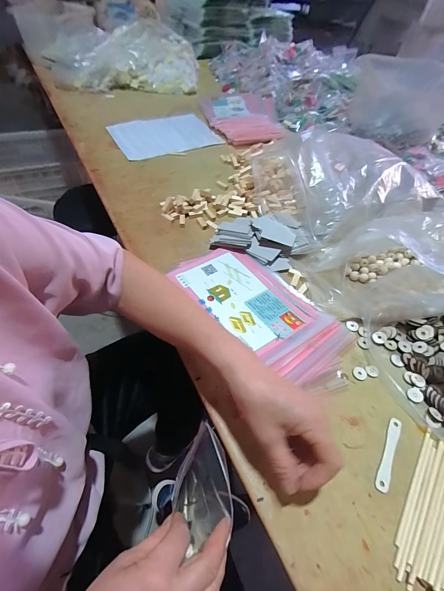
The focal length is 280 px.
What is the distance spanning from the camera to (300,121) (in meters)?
0.937

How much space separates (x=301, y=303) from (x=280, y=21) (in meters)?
1.683

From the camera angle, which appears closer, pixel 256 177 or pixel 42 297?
pixel 42 297

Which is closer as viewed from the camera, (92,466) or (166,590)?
(166,590)

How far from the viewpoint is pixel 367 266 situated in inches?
21.09

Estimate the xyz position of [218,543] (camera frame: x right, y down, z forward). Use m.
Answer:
(-0.003, 0.233, 0.254)

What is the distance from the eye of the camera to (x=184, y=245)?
54.6 centimetres

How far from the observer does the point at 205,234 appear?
574 millimetres

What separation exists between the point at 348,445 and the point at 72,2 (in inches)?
64.83

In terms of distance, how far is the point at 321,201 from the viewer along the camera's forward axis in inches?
20.49

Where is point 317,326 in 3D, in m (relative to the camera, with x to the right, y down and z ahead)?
(0.146, 0.048, 0.432)

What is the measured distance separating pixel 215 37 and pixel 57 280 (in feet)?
5.308

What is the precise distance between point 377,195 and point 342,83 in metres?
0.659

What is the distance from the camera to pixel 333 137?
0.598m

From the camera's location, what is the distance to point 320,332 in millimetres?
418

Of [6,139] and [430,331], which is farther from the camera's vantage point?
[6,139]

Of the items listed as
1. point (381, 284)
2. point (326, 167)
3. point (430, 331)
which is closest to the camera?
point (430, 331)

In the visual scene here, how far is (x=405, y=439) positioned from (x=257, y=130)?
0.798 m

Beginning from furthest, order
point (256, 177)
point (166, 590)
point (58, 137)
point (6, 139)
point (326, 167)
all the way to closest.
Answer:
point (6, 139), point (58, 137), point (256, 177), point (326, 167), point (166, 590)

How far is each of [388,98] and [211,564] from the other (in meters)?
1.078

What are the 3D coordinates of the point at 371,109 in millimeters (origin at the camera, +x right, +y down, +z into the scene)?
(418, -519, 826)

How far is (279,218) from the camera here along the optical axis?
591mm

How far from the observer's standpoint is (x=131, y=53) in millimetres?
980
